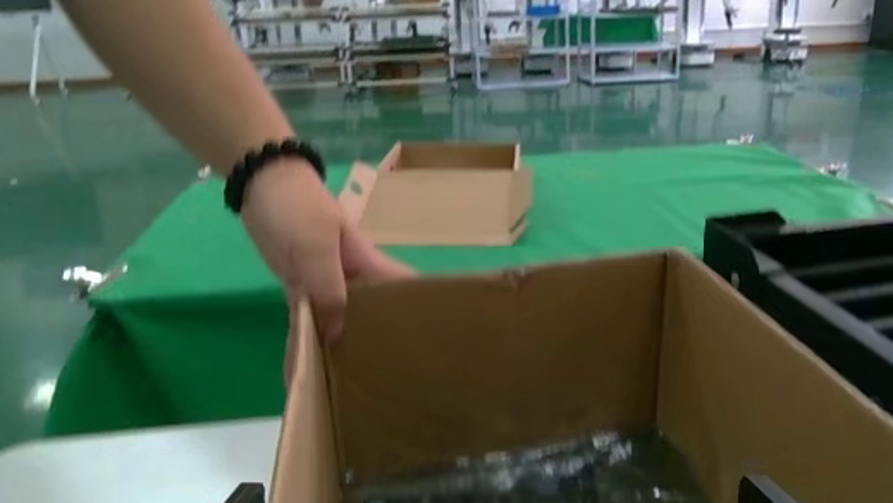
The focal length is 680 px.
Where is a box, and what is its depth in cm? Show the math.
Position in the image: (432, 193)
Opposite edges: (344, 194), (530, 194)
Size in the image = 530 - 344 = 186 px
True size ≈ 28.9 cm
Depth = focal length × true size / size in the image = 680 × 28.9 / 186 = 105.7 cm
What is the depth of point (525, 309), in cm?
44.3
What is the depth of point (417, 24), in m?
7.266
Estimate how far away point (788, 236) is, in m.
0.490
